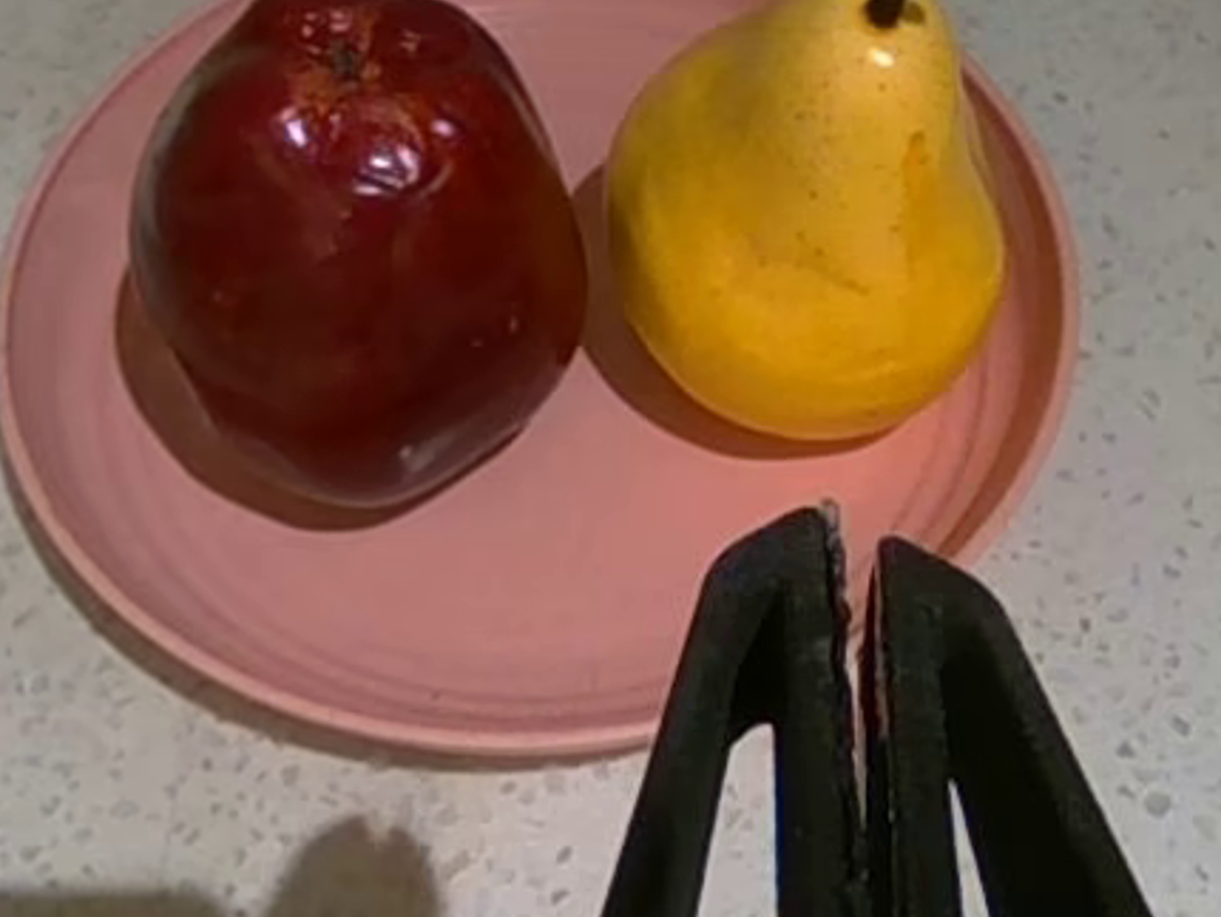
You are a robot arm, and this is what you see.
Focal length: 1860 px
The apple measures 0.07 m across.
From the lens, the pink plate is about 0.32 m away.
